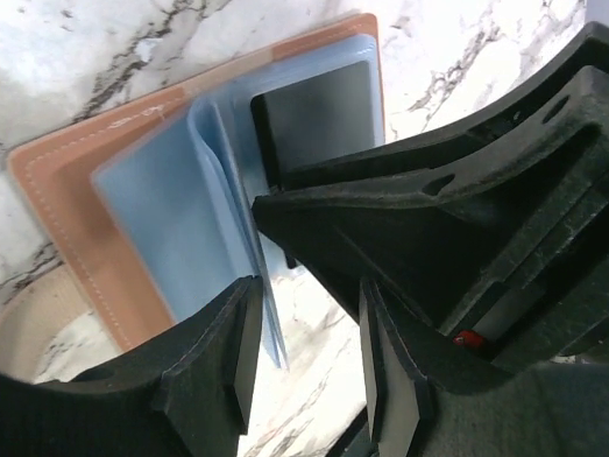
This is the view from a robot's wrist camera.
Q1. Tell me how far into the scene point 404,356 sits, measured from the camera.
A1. Maybe 81 millimetres.

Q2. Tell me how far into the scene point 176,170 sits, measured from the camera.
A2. Maybe 172 millimetres.

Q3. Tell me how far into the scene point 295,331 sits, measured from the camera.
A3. Maybe 263 millimetres.

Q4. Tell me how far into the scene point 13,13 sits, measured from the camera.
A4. Maybe 125 millimetres.

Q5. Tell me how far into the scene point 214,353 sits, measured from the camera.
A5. Maybe 88 millimetres.

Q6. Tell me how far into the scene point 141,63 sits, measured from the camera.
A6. Maybe 151 millimetres.

